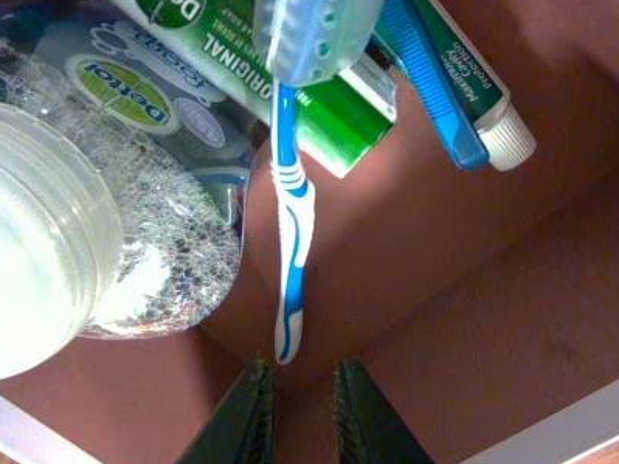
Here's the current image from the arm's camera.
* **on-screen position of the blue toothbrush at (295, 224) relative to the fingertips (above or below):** above
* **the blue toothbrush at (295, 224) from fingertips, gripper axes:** left: 0.3 cm / up: 0.2 cm / forward: 6.3 cm
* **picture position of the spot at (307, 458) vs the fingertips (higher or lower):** lower
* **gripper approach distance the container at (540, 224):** 10.2 cm
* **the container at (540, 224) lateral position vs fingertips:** right: 9.0 cm
